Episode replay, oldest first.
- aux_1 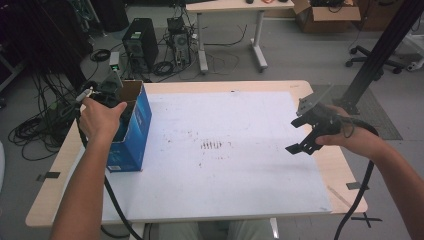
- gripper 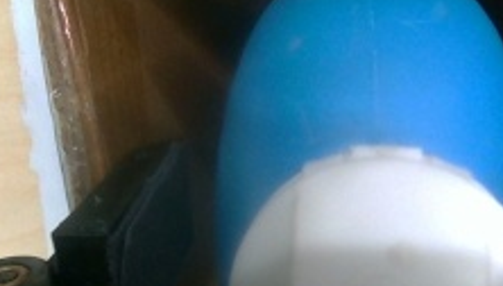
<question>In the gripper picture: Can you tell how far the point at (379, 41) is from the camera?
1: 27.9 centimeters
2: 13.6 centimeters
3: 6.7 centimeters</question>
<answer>3</answer>
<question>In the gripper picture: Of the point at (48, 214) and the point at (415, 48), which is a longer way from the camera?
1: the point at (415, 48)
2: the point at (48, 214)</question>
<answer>2</answer>
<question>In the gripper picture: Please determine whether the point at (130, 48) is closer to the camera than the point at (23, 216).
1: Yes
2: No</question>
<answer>1</answer>
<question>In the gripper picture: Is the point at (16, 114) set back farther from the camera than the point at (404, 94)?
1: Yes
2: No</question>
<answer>1</answer>
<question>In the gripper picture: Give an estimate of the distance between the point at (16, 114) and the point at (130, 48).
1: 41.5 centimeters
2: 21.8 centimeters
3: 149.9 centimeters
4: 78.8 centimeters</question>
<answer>2</answer>
